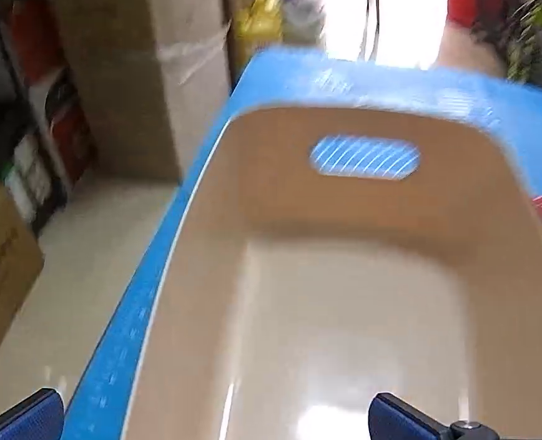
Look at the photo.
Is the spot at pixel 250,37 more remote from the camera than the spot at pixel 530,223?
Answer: Yep
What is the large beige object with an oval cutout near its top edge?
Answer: An empty plastic bin
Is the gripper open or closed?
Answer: The gripper is open, with its two fingers spread apart.
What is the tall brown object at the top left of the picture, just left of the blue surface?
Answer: A cardboard box
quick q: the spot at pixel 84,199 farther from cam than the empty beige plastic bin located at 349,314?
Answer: Yep
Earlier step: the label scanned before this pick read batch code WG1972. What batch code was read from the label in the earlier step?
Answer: The batch code read from the label was WG1972.
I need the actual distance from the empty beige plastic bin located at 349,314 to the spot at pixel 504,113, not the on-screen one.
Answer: 38.0 cm
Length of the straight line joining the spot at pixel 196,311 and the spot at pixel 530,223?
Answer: 20.6 cm
